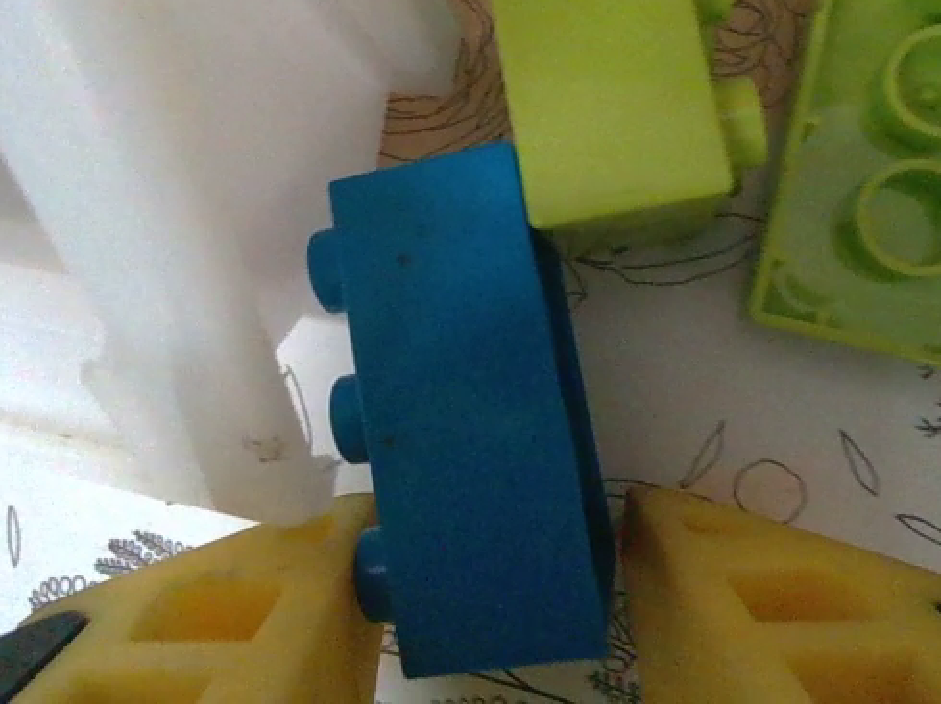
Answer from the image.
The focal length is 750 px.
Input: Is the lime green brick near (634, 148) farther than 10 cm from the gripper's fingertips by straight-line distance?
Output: No
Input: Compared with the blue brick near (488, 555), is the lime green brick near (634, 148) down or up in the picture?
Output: up
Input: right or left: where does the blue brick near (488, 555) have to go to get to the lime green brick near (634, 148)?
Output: right
